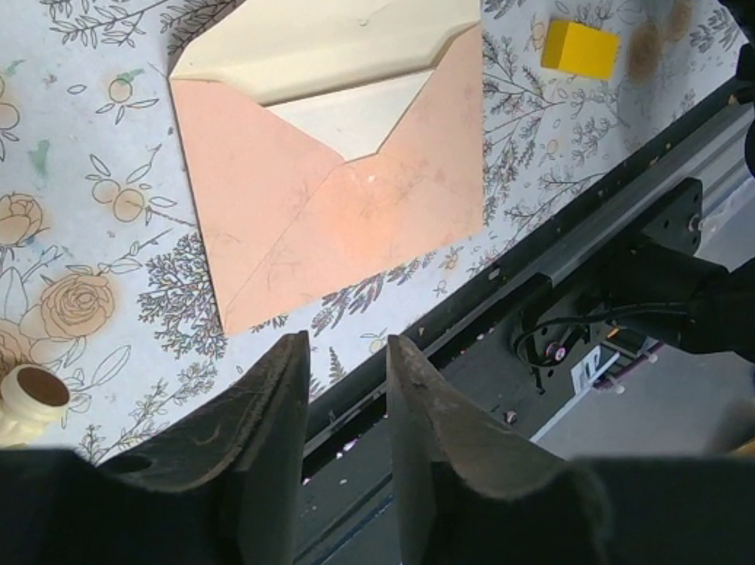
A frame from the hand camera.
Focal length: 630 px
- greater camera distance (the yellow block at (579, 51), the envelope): the yellow block
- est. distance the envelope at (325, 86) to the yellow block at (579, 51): 0.160 m
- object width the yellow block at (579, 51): 0.025 m
